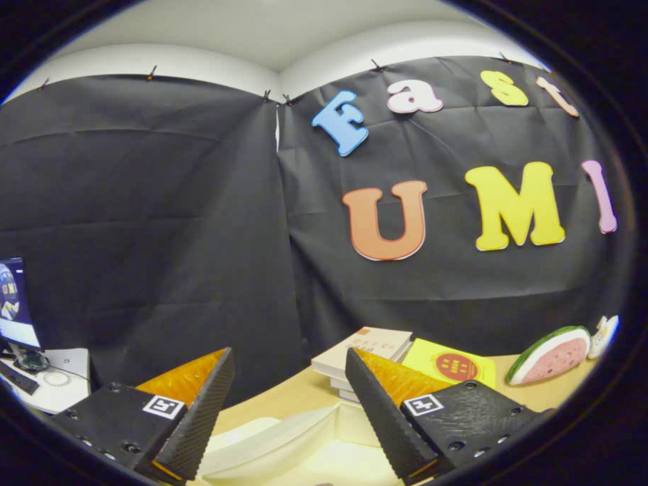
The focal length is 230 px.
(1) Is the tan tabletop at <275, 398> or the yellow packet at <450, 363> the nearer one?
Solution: yellow packet
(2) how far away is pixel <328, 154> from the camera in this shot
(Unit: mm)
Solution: 969
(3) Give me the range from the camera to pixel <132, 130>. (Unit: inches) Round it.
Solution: 21
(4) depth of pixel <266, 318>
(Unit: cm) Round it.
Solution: 89
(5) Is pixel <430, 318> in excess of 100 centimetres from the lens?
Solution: no
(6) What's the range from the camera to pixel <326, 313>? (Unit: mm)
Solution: 968
